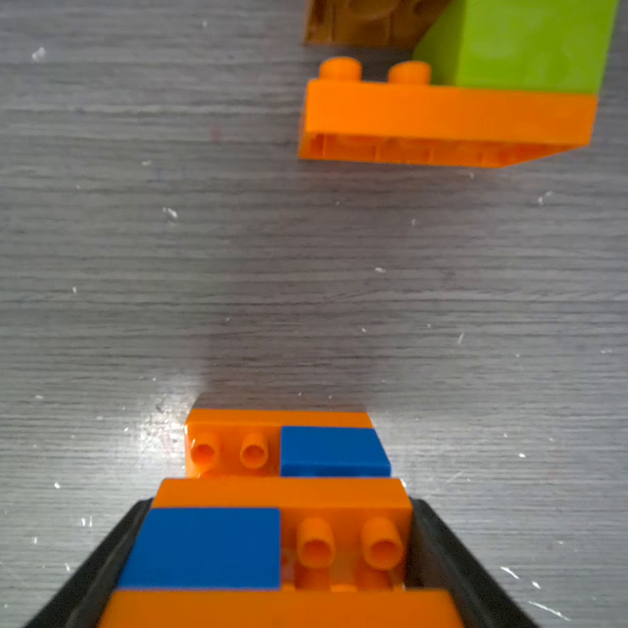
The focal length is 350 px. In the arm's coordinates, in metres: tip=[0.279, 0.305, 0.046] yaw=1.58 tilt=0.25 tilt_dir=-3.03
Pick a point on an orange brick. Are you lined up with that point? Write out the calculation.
Orange brick: at (444, 114)
Going straight down, the gripper lands at: (291, 516)
Gap right in the image ≈ 0.032 m
Gap up in the image ≈ 0.094 m
Image right, in the arm's axes = (cos(yaw), sin(yaw)) = (cos(1.58), sin(1.58)) = (-0.009, 1.000)
Image up, in the arm's axes = (-sin(yaw), cos(yaw)) = (-1.000, -0.009)
Move = gap right × image right + gap up × image up = 0.032 × (-0.009, 1.000) + 0.094 × (-1.000, -0.009) = (-0.094, 0.031) m
Target = tip + move = (0.279, 0.305) + (-0.094, 0.031) = (0.185, 0.336) m
Length of the move = √((-0.094)² + 0.031²) = 0.099 m
Lined up (within 0.02 m)? 0.099 ≥ 0.02, so no
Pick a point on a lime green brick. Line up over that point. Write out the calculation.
Lime green brick: at (520, 43)
Going straight down, the gripper lands at: (291, 516)
Gap right in the image ≈ 0.047 m
Gap up in the image ≈ 0.107 m
Image right, in the arm's axes = (cos(yaw), sin(yaw)) = (cos(1.58), sin(1.58)) = (-0.009, 1.000)
Image up, in the arm's axes = (-sin(yaw), cos(yaw)) = (-1.000, -0.009)
Move = gap right × image right + gap up × image up = 0.047 × (-0.009, 1.000) + 0.107 × (-1.000, -0.009) = (-0.107, 0.046) m
Target = tip + move = (0.279, 0.305) + (-0.107, 0.046) = (0.172, 0.351) m
Length of the move = √((-0.107)² + 0.046²) = 0.116 m
Lined up before the move (within 0.02 m)? 0.116 ≥ 0.02, so no
